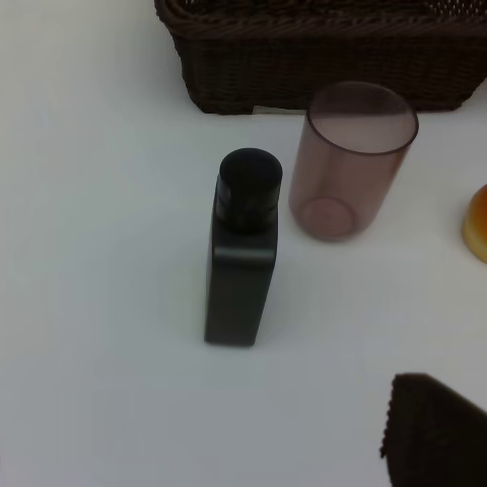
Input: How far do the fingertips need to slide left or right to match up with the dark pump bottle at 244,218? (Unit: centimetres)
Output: Around 3.3cm to the right.
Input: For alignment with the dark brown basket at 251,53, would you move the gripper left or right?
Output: The dark brown basket at 251,53? right.
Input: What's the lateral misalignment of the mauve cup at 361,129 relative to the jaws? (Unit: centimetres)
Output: 12.0cm to the right, more or less.
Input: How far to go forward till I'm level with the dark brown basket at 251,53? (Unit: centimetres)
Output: 36.1cm more.
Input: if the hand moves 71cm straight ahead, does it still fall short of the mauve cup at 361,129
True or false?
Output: false
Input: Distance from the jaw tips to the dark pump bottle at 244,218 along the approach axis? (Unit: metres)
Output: Something like 0.185m.
